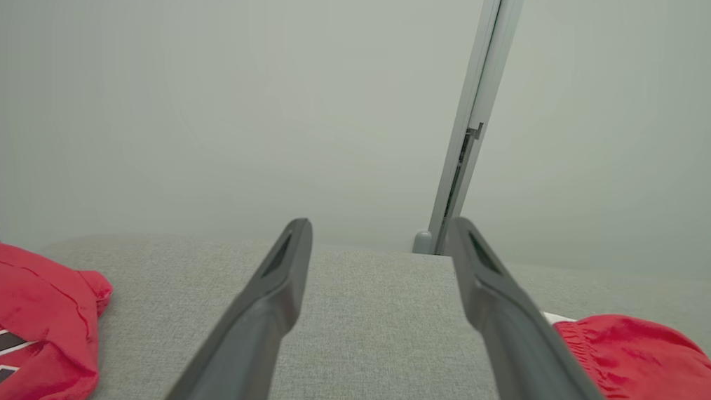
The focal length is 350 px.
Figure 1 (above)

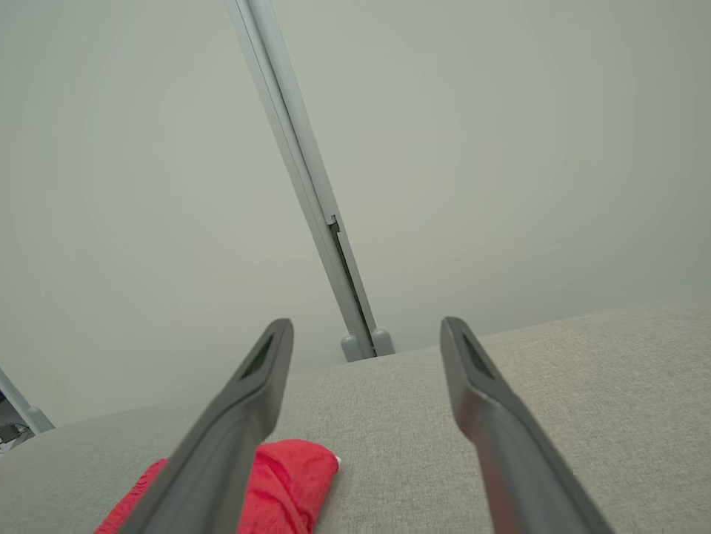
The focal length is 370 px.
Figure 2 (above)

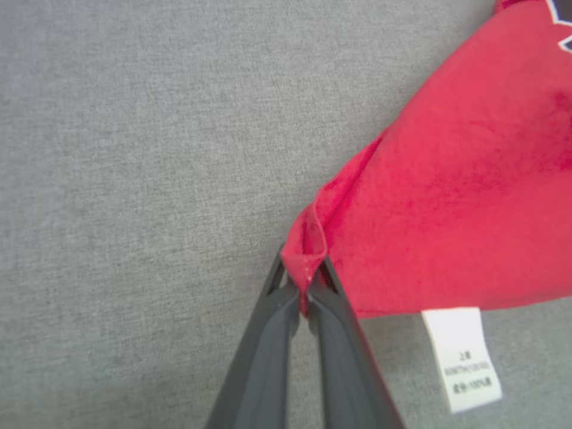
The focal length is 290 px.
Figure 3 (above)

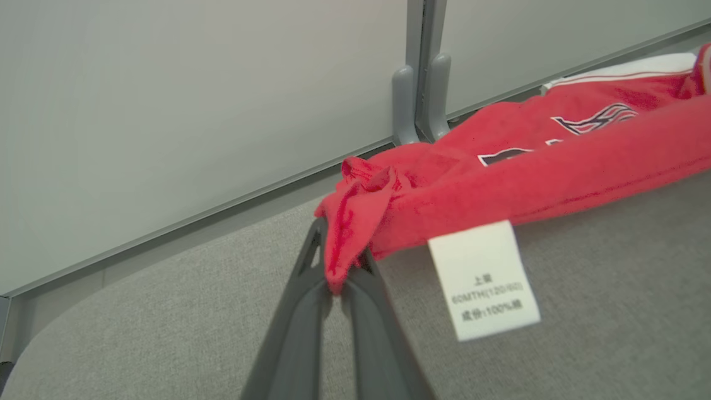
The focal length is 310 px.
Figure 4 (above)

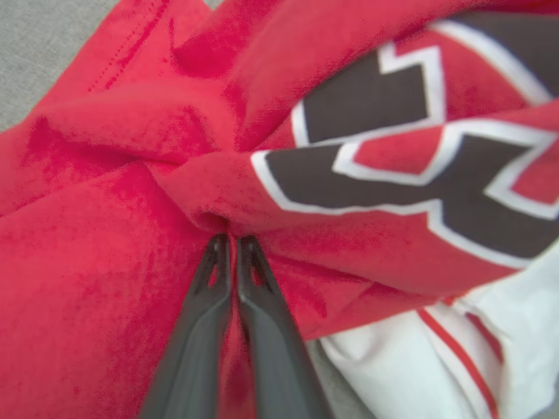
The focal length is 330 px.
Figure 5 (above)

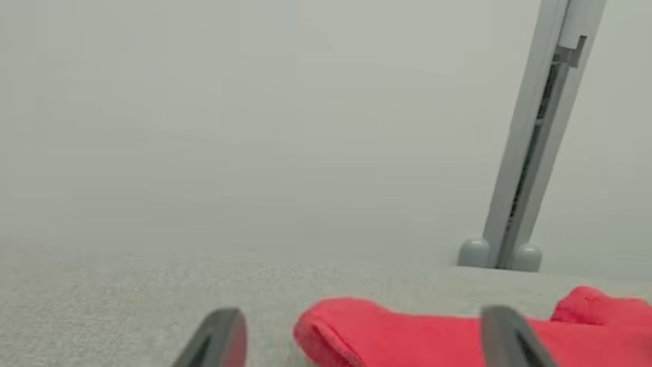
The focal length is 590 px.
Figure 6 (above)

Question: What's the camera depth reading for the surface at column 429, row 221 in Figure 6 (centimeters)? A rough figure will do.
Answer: 76 centimeters

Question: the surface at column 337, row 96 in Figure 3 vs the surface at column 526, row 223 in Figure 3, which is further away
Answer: the surface at column 337, row 96 in Figure 3

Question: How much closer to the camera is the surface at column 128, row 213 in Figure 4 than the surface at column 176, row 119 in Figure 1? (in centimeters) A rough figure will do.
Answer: 13 centimeters

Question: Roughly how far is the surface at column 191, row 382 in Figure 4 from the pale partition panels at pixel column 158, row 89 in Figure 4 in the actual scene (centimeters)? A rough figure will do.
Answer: 36 centimeters

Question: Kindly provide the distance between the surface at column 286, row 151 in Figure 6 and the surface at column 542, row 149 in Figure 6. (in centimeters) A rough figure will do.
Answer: 31 centimeters

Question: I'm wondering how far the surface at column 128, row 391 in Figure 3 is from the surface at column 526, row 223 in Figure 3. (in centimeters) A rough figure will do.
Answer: 19 centimeters

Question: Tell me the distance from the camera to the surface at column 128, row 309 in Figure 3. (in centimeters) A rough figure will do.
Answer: 12 centimeters

